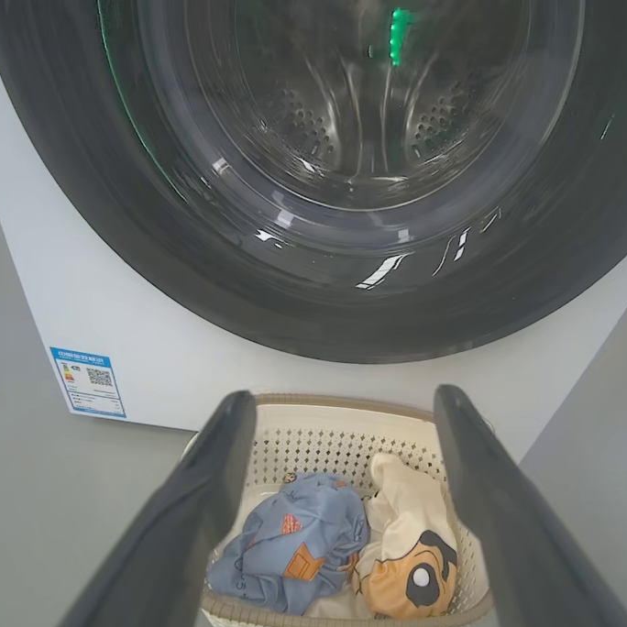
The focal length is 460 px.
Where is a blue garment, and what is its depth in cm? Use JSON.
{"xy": [282, 566], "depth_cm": 41.1}
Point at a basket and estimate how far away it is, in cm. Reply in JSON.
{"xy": [324, 434], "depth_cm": 52.9}
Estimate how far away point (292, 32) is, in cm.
34.2
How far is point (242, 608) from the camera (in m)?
0.335
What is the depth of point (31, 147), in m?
0.352
